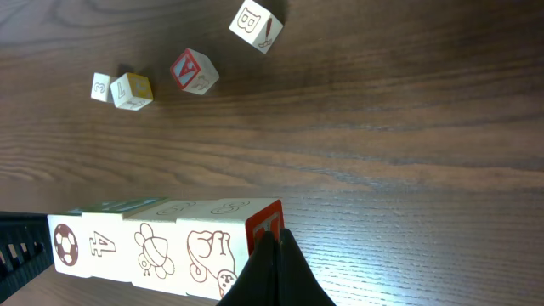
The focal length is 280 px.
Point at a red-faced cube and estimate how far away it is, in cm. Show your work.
Pixel: (195, 75)
Endpoints: (179, 58), (209, 88)
Size in the image = √((209 − 179)² + (88 − 58)²) = 42 px
Real size ≈ 4.0 cm
Distance from the camera = focal length × real size / size in the image = 280 × 4.0 / 42 = 26.7 cm
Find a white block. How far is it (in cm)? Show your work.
Pixel: (131, 87)
Endpoints: (112, 96), (150, 87)
Size in the image = √((150 − 112)² + (96 − 87)²) = 39 px
Real size ≈ 4.2 cm
Distance from the camera = focal length × real size / size in the image = 280 × 4.2 / 39 = 30.2 cm
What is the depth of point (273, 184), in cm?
25.9
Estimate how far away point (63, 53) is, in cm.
40.0
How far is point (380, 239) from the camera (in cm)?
22.0
